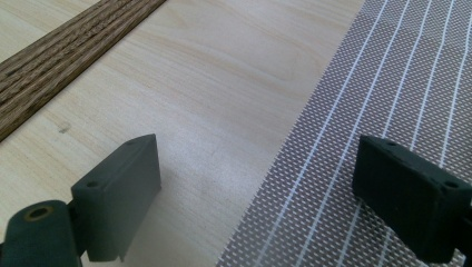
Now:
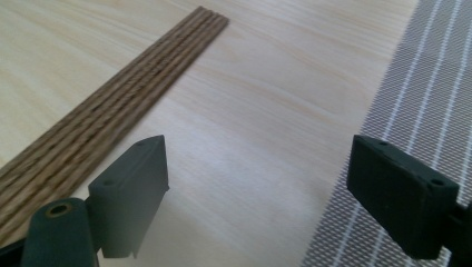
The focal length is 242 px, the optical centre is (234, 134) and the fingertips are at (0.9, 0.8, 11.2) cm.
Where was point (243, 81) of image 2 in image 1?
[188, 47]
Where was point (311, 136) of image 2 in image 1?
[256, 103]
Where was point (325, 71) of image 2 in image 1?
[278, 38]
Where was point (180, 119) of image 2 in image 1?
[113, 86]
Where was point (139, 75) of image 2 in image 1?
[70, 38]
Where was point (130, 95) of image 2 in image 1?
[56, 58]
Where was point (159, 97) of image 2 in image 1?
[92, 62]
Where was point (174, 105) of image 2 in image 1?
[108, 71]
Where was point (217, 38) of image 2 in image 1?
[164, 3]
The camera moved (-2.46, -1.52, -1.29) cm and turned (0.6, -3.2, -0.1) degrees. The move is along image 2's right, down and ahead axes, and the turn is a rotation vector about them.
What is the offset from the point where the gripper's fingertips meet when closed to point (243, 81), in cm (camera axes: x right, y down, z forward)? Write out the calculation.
Match in image 1: (188, 47)
Lens distortion: small
With the camera's turn undone = (188, 47) rotated by (-0.6, 3.2, 0.1) degrees = (202, 51)
Shift in x = 202 - 243 = -41 px
Pixels from centre = 202 - 234 = -32 px
Depth = (focal length × move right - pixels from centre × move ahead) / shift = (242 × (-2.46) - (-32) × (-1.29)) / (-41) = (-595.32 - 41.28) / (-41) = -636.6 / (-41) = 15.5 cm
Right of the camera = (x - centre x) × depth / focal length = (243 - 234) × 15.5 / 242 = 0.6 cm
Down from the camera = (y - centre y) × depth / focal length = (81 - 134) × 15.5 / 242 = -3.4 cm
Offset = (right, down, depth) - fingertips = (0.6, -3.4, 15.5) - (0.9, 0.8, 11.2) = (-0.3, -4.2, 4.3) cm
Would the fingertips close on that exact spot? no
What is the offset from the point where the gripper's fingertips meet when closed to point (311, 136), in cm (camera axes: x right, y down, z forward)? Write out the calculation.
Match in image 1: (256, 103)
Lens distortion: small
With the camera's turn undone = (256, 103) rotated by (-0.6, 3.2, 0.1) degrees = (270, 105)
Shift in x = 270 - 311 = -41 px
Pixels from centre = 270 - 234 = 36 px
Depth = (focal length × move right - pixels from centre × move ahead) / shift = (242 × (-2.46) - 36 × (-1.29)) / (-41) = (-595.32 - (-46.44)) / (-41) = -548.88 / (-41) = 13.4 cm
Right of the camera = (x - centre x) × depth / focal length = (311 - 234) × 13.4 / 242 = 4.3 cm
Down from the camera = (y - centre y) × depth / focal length = (136 - 134) × 13.4 / 242 = 0.1 cm
Offset = (right, down, depth) - fingertips = (4.3, 0.1, 13.4) - (0.9, 0.8, 11.2) = (3.4, -0.7, 2.2) cm
Would the fingertips close on that exact spot? no
